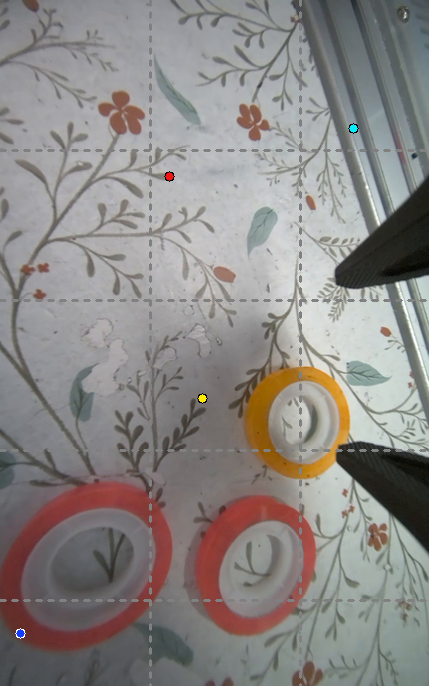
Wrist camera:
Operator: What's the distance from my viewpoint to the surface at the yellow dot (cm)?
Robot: 10.7 cm
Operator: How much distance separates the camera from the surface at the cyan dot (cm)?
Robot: 15.2 cm
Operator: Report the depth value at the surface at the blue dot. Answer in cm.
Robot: 8.0 cm
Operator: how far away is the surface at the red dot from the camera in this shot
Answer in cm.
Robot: 10.8 cm
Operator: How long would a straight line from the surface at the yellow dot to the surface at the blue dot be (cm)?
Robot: 9.7 cm
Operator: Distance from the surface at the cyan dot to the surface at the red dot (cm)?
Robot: 12.7 cm
